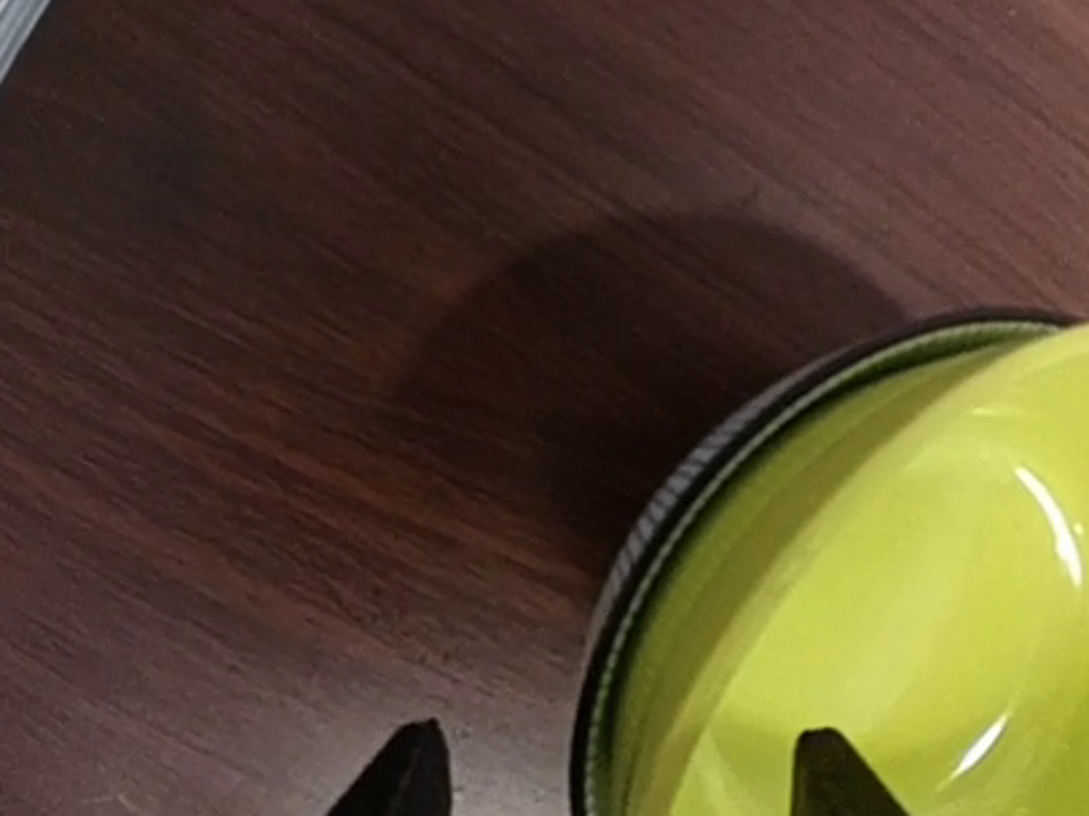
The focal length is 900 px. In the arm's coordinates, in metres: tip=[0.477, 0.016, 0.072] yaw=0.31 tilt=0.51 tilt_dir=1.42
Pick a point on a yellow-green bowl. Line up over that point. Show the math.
Yellow-green bowl: pixel (1031, 578)
Where the gripper would land: (620, 771)
Gap right in the image: about 0.072 m
Gap up in the image: about 0.012 m
Image right, in the arm's axes = (cos(yaw), sin(yaw)) = (cos(0.31), sin(0.31)) = (0.952, 0.305)
Image up, in the arm's axes = (-sin(yaw), cos(yaw)) = (-0.305, 0.952)
Move = gap right * image right + gap up * image up = 0.072 * (0.952, 0.305) + 0.012 * (-0.305, 0.952) = (0.065, 0.033) m
Target = tip + move = (0.477, 0.016) + (0.065, 0.033) = (0.542, 0.049) m
Length of the move = sqrt(0.065^2 + 0.033^2) = 0.073 m
Lined up before the move (within 0.02 m)? 0.073 >= 0.02, so no
